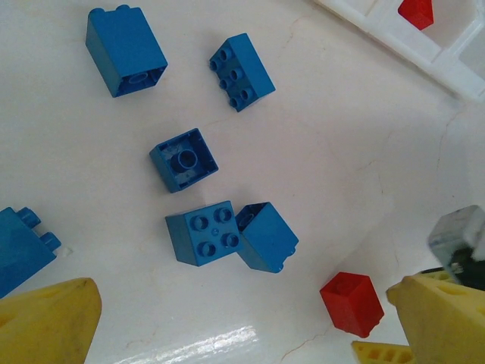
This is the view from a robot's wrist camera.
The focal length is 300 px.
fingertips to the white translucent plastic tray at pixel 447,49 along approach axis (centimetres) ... 31.3
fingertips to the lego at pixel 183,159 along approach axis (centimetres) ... 11.1
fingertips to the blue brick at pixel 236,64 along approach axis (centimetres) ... 16.1
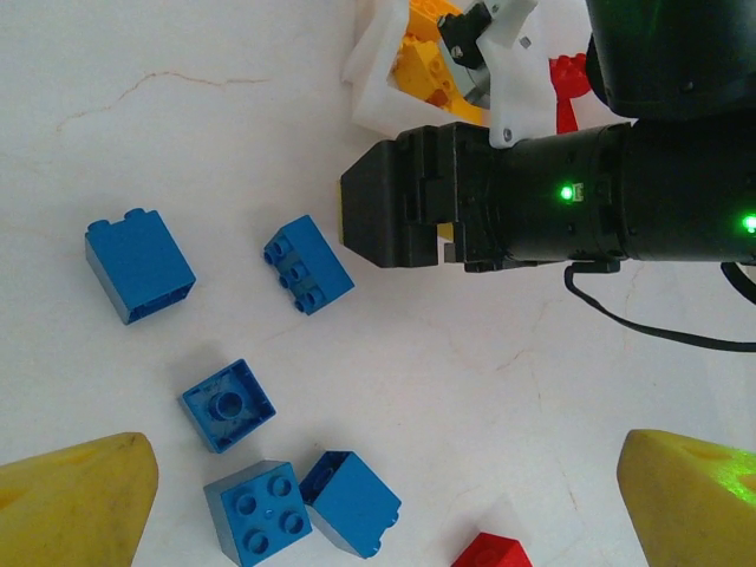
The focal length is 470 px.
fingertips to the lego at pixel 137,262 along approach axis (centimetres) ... 11.7
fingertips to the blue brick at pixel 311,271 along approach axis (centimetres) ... 15.4
